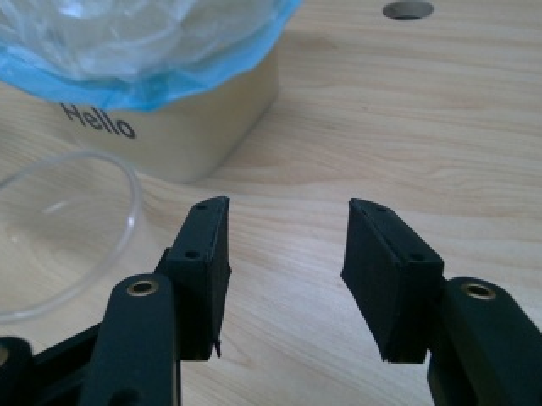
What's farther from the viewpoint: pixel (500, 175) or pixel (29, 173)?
I'd go with pixel (29, 173).
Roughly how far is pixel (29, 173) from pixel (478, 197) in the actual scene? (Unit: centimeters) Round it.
I'd say 33 centimetres.
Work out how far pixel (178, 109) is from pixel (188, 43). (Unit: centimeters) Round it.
My estimate is 4 centimetres.
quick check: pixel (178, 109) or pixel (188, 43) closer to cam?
Pixel (188, 43) is closer to the camera.
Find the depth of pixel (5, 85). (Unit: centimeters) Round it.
Pixel (5, 85) sits about 40 centimetres away.
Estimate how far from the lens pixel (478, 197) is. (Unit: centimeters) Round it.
Roughly 22 centimetres from the viewpoint.
